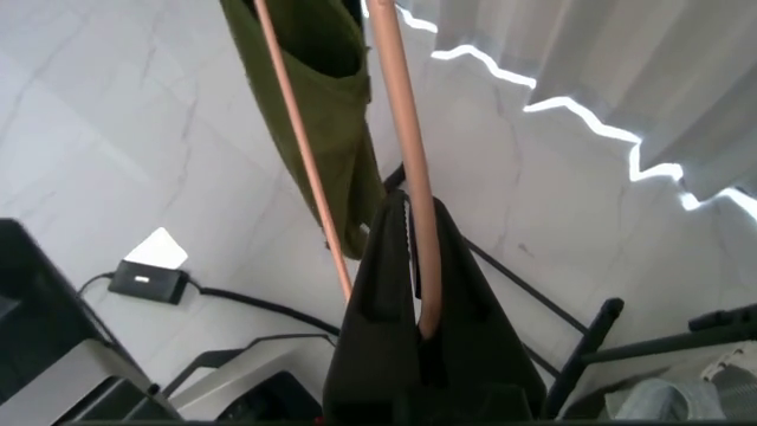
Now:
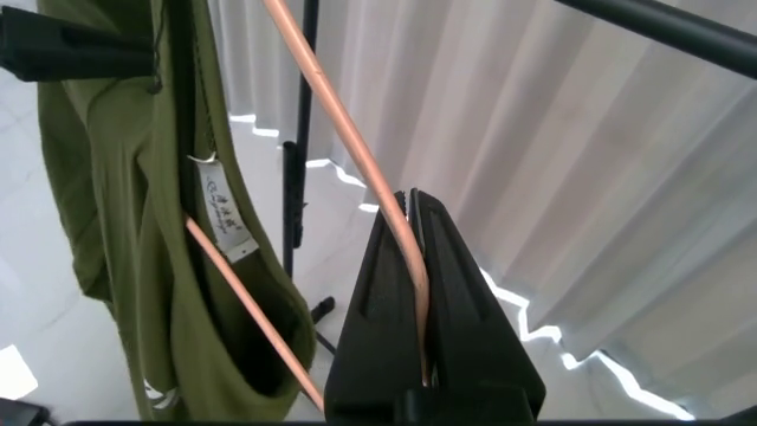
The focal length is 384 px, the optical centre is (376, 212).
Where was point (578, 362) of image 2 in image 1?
[702, 202]
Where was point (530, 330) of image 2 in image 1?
[642, 169]
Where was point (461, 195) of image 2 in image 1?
[558, 16]
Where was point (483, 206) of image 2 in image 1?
[587, 25]
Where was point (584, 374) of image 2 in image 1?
[709, 214]
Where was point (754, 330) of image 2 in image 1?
out of view
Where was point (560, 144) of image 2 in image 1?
out of view
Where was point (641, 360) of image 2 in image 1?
out of view
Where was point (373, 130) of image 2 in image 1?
out of view
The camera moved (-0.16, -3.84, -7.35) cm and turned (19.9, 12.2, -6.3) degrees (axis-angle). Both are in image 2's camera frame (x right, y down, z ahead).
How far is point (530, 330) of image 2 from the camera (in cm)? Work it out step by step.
In image 1: (642, 169)
Lens distortion: small
With the camera's turn undone = (642, 169) rotated by (-19.9, -12.2, 6.3) degrees = (537, 325)
Parallax in x = 537 - 530 = 7 px, too small to triangulate
Estimated depth: about 138.7 cm
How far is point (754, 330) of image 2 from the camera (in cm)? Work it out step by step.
In image 1: out of view, so can't triangulate
Estimated depth: about 97.9 cm
